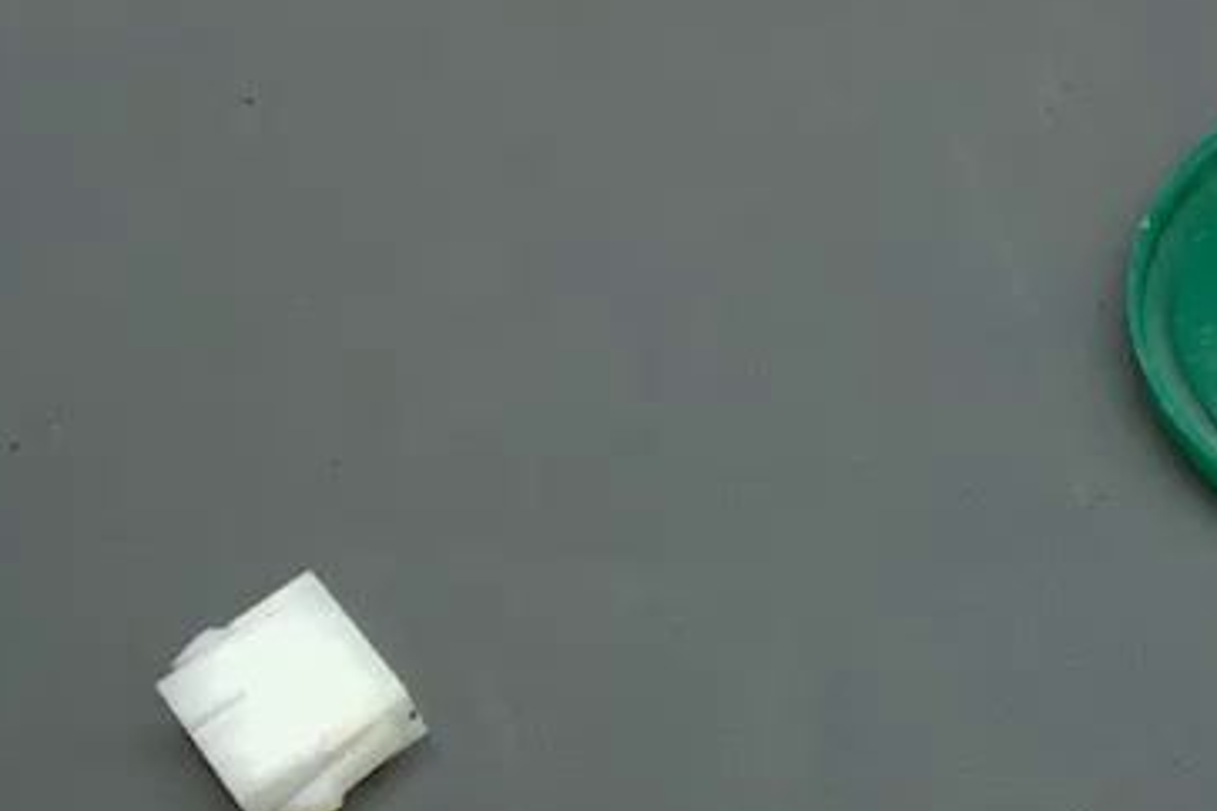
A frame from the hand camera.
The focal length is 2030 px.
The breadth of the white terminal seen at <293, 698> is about 1.0 inches.
